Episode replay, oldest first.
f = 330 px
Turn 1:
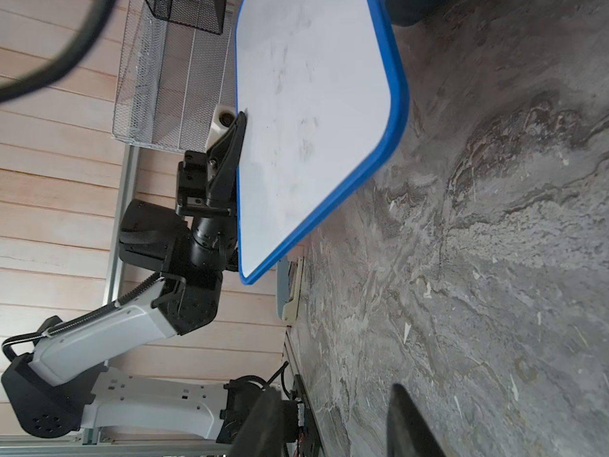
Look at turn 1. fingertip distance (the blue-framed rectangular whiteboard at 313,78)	14.3 cm
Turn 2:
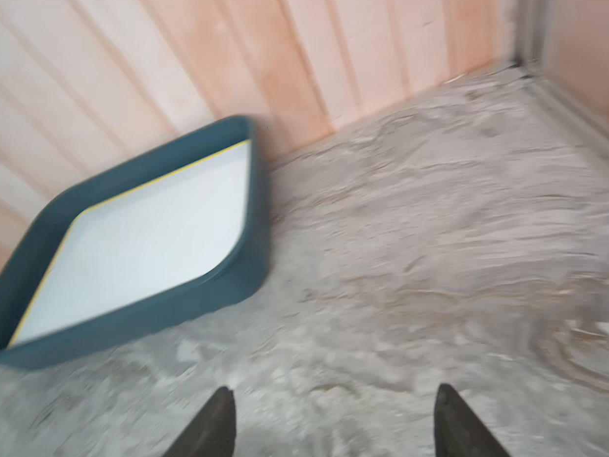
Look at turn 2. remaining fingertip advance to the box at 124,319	17.5 cm
